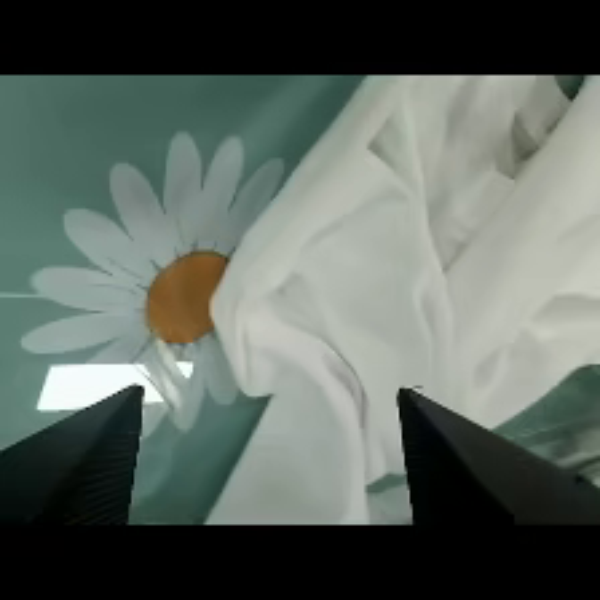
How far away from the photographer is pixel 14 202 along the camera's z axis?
0.19m

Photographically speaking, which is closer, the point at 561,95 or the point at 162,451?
the point at 162,451

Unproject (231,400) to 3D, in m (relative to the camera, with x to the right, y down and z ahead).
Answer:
(-0.021, 0.040, 0.283)

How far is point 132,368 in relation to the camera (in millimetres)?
242

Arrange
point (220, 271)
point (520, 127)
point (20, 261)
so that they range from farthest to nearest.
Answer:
point (520, 127), point (220, 271), point (20, 261)

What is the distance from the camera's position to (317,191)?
257 millimetres

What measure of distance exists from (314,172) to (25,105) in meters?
0.11

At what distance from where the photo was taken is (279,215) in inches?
9.94

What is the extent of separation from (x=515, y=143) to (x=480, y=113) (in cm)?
3.8

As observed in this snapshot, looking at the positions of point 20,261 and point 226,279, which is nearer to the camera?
point 20,261

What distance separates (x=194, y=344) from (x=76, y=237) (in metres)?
0.07

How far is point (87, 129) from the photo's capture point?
19.4 centimetres

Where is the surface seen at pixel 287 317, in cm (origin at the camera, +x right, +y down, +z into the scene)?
(0.3, 0.3, 27.9)

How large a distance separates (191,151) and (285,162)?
0.04 metres

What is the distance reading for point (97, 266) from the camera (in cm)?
21.6

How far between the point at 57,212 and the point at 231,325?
8.6 cm

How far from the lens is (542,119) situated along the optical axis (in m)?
0.33

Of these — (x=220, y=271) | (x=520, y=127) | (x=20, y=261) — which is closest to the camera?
(x=20, y=261)

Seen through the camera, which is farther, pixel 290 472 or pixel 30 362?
pixel 290 472

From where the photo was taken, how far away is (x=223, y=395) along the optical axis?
278 millimetres

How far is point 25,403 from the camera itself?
8.65 inches

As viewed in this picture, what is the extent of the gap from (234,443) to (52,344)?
0.11 metres

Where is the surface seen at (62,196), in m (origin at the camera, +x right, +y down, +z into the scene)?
(-0.067, -0.035, 0.198)
